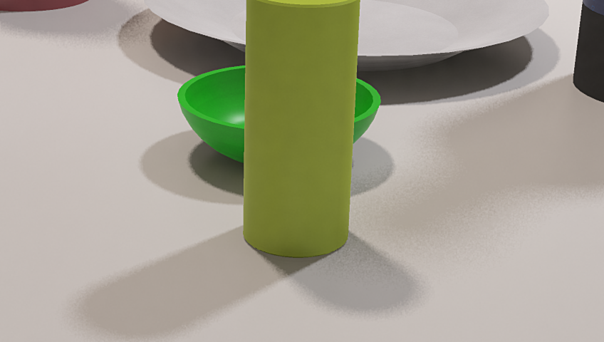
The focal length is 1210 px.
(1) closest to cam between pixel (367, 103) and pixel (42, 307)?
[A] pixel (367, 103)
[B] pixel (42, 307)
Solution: B
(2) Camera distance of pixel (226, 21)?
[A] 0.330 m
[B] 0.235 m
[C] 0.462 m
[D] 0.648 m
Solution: D
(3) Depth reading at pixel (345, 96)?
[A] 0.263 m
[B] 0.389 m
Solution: B
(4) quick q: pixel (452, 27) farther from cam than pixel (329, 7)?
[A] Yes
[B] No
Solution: A
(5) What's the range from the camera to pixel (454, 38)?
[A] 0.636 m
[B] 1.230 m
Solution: A
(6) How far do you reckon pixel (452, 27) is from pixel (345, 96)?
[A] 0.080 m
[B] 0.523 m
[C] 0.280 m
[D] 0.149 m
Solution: C
